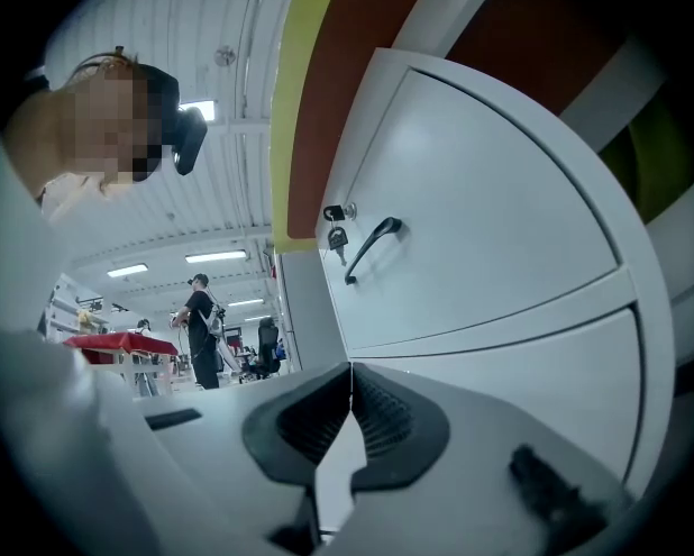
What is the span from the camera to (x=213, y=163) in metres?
1.658

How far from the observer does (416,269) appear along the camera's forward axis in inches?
4.60

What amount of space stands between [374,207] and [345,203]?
6.8 cm

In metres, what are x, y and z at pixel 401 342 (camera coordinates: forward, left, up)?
(0.142, -0.048, -0.057)

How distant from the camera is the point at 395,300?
0.469ft

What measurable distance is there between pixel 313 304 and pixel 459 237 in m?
1.547

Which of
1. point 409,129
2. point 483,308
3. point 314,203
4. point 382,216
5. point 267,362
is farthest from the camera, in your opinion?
point 267,362

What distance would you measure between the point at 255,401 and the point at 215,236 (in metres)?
3.641

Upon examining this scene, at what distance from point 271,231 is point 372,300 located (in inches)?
134.81

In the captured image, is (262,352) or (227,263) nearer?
(262,352)

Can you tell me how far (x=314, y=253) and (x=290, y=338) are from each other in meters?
0.915

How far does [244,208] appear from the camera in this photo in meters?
2.550

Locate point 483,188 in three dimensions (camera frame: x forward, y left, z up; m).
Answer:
(0.064, -0.066, 0.044)

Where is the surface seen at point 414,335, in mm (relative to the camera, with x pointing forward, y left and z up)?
(124, -53, -45)

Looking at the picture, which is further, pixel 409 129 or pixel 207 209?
pixel 207 209

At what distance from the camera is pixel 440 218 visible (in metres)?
0.091

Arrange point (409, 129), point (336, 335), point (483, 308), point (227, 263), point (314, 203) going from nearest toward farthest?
point (483, 308) → point (409, 129) → point (314, 203) → point (336, 335) → point (227, 263)

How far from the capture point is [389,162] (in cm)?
12.3

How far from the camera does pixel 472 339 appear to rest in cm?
7.9

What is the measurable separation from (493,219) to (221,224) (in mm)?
3609

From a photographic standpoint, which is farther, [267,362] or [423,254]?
[267,362]

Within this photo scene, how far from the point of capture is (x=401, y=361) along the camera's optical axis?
142mm

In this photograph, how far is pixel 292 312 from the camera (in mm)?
1456
